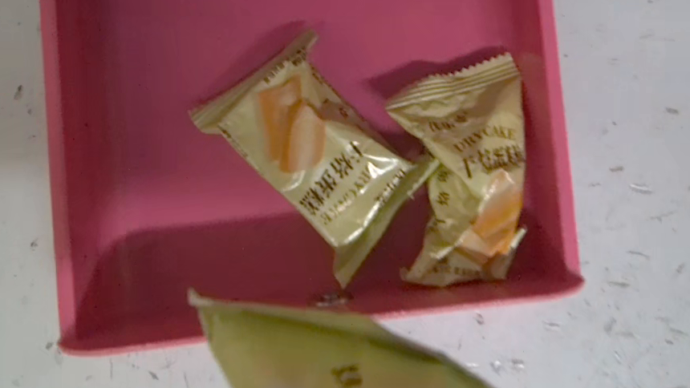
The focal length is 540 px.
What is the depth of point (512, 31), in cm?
20.6
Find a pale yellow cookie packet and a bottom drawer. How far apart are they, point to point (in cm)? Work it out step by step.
Pale yellow cookie packet: at (285, 119), depth ≈ 19.3 cm
Bottom drawer: at (167, 6), depth ≈ 21.3 cm
Difference in the image plane ≈ 6.5 cm
Depth difference = 21.3 - 19.3 = 2.0 cm
Distance = √(difference in the image plane² + depth difference²) = √(6.5² + 2.0²) = 6.8 cm
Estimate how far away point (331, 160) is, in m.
0.19
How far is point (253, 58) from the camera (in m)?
0.21
